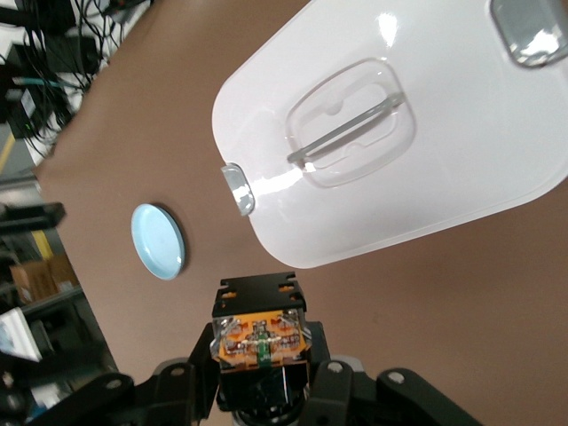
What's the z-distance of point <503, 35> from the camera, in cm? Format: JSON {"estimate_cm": 23.9}
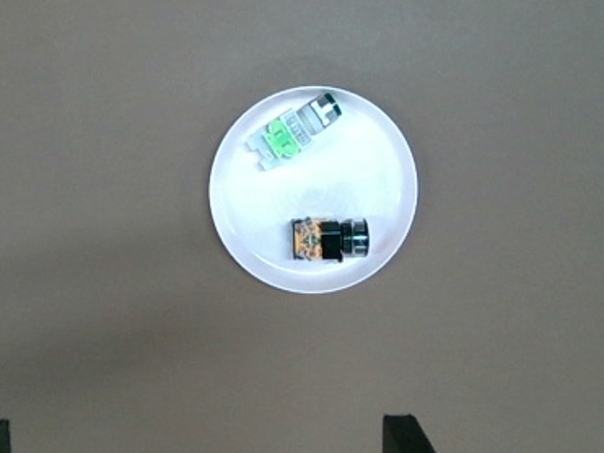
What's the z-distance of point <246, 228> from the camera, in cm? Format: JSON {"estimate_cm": 57.4}
